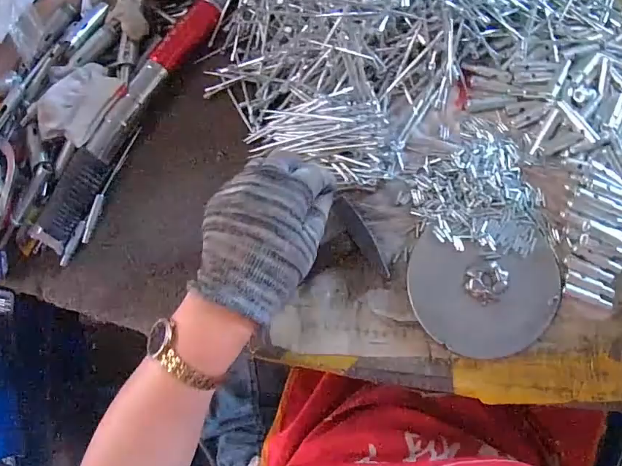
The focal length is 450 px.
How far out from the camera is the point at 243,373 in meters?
0.481

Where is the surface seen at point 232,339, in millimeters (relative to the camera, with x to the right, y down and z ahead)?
(-55, 71, 297)

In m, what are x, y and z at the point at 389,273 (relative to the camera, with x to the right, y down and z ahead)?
(0.063, 0.033, 0.358)

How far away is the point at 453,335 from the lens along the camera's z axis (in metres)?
0.336

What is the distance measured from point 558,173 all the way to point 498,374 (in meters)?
0.190

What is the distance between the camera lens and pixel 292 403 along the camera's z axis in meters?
0.453

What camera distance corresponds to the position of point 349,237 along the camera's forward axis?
0.368m

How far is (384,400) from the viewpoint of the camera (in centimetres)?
41.8

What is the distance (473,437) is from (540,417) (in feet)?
0.357

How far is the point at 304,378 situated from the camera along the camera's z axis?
0.476 meters

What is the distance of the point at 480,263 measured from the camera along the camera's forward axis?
342 millimetres

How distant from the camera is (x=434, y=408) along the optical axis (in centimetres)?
40.1

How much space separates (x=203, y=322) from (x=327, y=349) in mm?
113

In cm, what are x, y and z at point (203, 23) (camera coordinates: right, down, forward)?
(-12.3, -21.7, 43.0)

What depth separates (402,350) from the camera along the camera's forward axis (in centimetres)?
34.4
